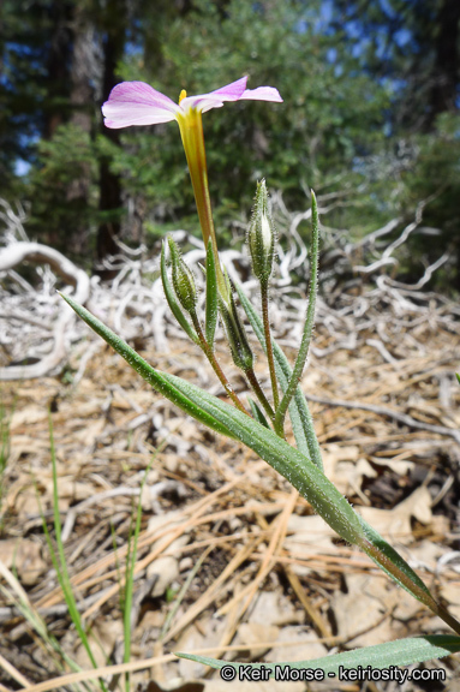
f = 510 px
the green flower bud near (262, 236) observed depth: 6.5 cm.
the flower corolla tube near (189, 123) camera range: 6.4 cm.
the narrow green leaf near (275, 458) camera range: 5.6 cm.
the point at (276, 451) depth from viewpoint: 5.6 cm.
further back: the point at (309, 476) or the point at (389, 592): The point at (389, 592).
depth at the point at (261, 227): 6.5 cm.
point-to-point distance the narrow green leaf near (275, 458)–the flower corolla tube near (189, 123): 4.2 cm.
